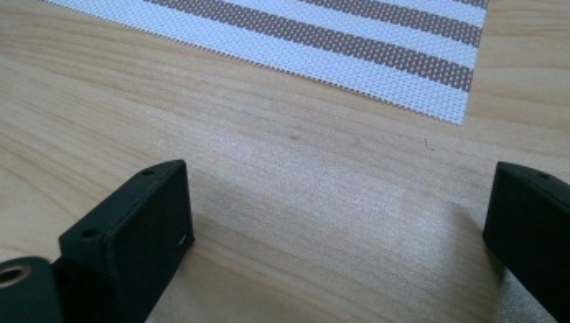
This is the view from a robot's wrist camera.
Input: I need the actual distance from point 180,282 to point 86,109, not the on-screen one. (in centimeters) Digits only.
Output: 7.3
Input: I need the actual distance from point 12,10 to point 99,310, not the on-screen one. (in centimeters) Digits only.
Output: 15.3
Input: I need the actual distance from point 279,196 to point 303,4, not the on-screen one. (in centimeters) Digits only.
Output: 8.5
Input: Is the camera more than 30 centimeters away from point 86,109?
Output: No.
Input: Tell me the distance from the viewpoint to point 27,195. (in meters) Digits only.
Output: 0.117
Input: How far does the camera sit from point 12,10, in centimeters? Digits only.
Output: 15.6
